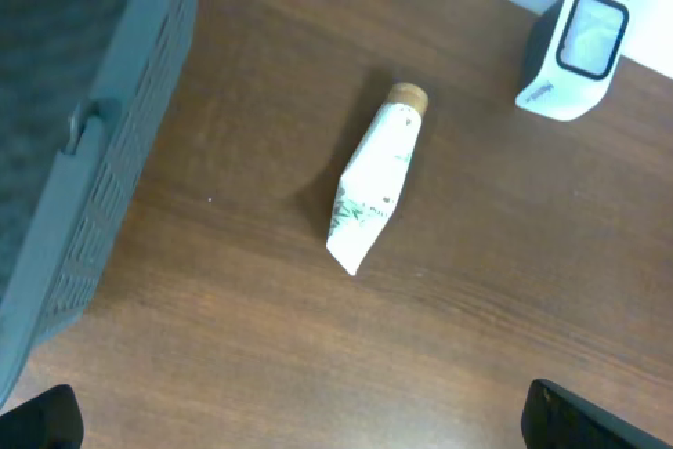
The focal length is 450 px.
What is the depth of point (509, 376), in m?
0.52
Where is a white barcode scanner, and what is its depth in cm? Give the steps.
Position in the image: (575, 39)
Edge pixels: (527, 45), (615, 67)
Span in pixels = √((615 - 527)² + (67 - 45)²) = 91 px
Actual span ≈ 10.4 cm
Distance = focal length × actual span / span in pixels = 450 × 10.4 / 91 = 51.4 cm
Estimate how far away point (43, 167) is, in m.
0.44
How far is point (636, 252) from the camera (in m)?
0.58
